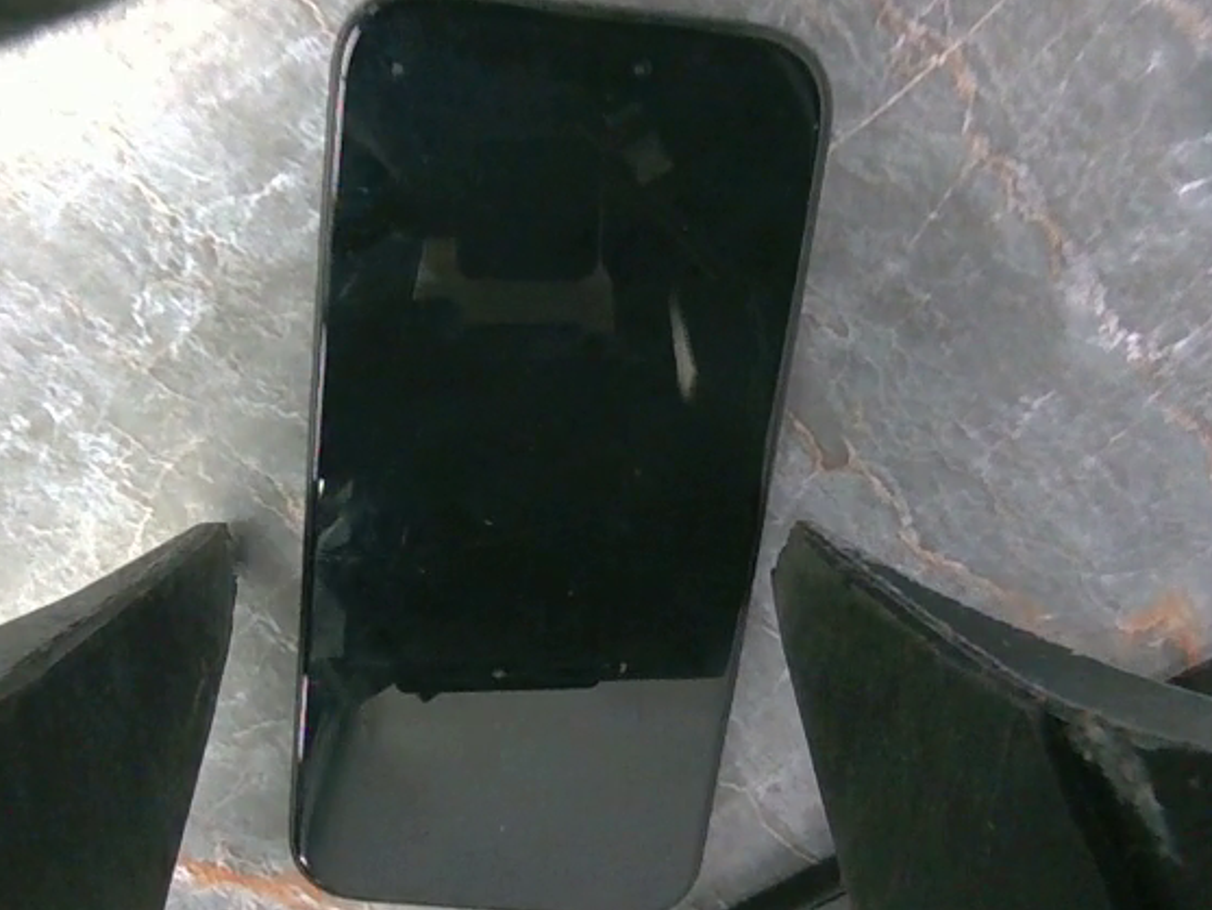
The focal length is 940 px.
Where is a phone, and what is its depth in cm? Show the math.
Position in the image: (577, 149)
Edges: (313, 437), (766, 475)
Apparent size = sqrt((766 - 313)^2 + (475 - 437)^2) = 455 px
Physical size: about 7.0 cm
Depth = focal length * physical size / apparent size = 940 * 7.0 / 455 = 14.5 cm
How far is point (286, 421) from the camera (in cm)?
15.0
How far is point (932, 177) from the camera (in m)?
0.146
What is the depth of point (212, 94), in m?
0.140
